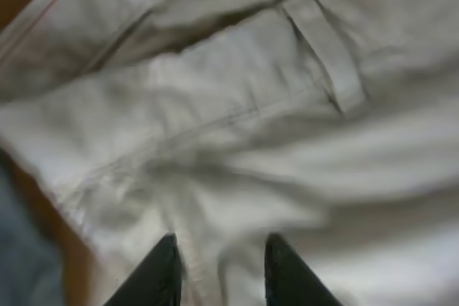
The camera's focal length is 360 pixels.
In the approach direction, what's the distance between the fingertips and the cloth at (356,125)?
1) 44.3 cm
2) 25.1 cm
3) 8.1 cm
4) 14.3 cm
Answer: 3)
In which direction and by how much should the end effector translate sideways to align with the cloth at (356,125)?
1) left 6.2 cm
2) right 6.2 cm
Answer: 2)
